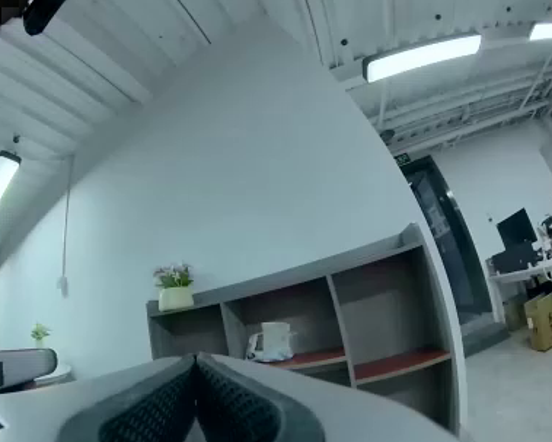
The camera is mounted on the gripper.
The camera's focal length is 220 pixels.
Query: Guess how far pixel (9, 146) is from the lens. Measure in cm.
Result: roughly 100.1cm
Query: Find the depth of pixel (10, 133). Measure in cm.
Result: roughly 93.8cm
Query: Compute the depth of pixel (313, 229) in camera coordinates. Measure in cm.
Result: roughly 75.1cm
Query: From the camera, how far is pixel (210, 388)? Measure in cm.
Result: roughly 7.9cm
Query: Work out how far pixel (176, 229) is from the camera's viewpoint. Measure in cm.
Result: roughly 88.4cm
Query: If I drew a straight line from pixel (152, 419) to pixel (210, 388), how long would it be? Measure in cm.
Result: roughly 3.1cm
